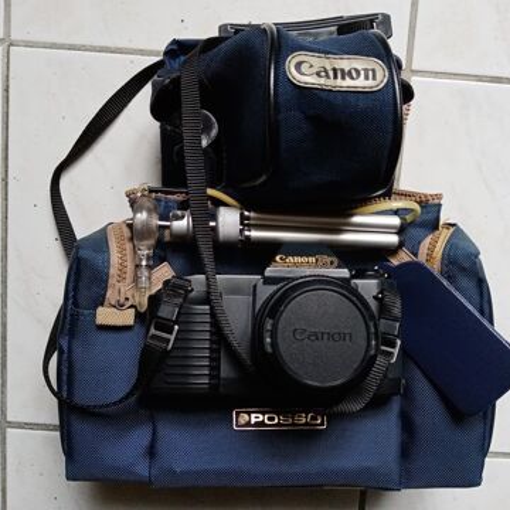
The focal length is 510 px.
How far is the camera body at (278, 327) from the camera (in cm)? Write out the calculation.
Edge pixels: (149, 338), (400, 338)
Actual size ≈ 14.6 cm
Apparent size = 400 − 149 = 251 px
Depth = focal length × actual size ÷ apparent size = 510 × 14.6 ÷ 251 = 29.7 cm
